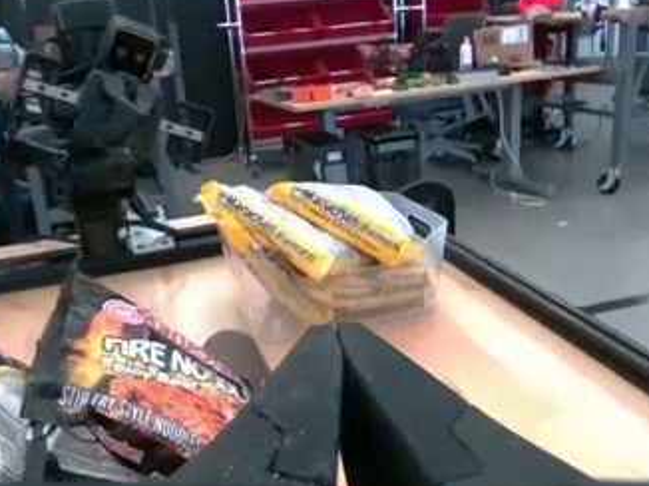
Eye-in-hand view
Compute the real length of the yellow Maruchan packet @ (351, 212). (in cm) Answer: 11.6 cm
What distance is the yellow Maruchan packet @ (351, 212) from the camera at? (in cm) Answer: 55.4 cm
